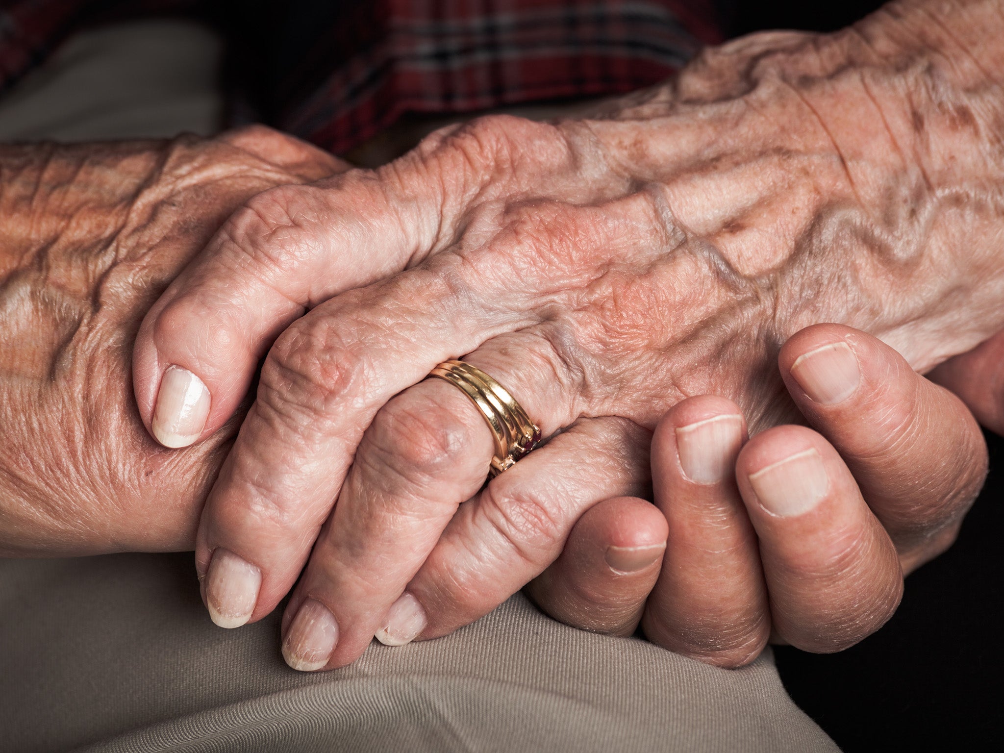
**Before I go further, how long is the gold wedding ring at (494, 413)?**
0.8 in.

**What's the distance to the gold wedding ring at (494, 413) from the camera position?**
7.9 in.

